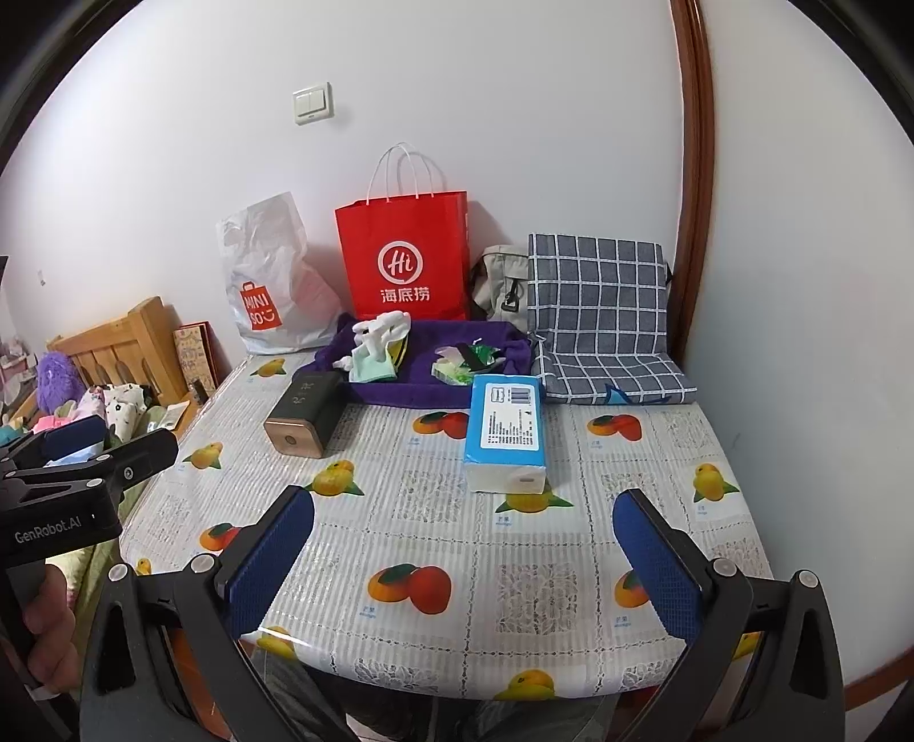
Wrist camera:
- check: width of the blue tissue pack < 4 centimeters? (yes/no)
- No
- which of the purple cloth tray and the dark tin box does the camera see from farther away
- The farther one is the purple cloth tray.
